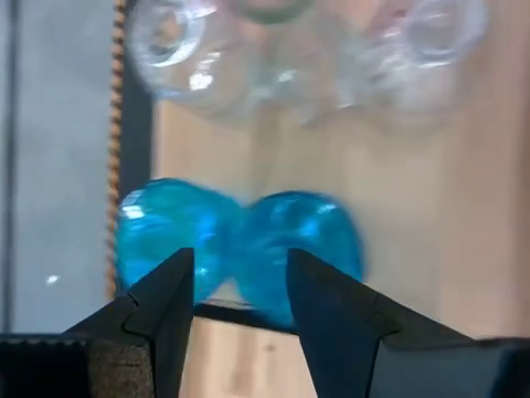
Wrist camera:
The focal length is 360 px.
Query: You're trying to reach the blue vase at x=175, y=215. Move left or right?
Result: left
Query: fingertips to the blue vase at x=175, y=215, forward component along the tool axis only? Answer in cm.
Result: 6.9
